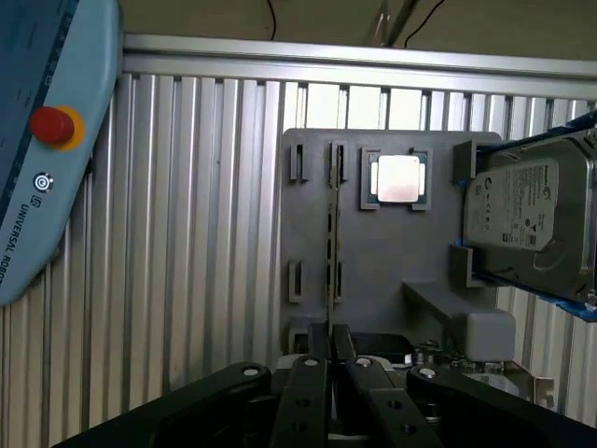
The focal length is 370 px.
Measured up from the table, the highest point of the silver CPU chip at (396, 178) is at 0.023 metres.
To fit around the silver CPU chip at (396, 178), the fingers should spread 0.047 metres.
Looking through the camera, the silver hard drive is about 0.247 metres away.
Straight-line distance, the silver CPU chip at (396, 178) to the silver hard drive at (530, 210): 0.113 metres.
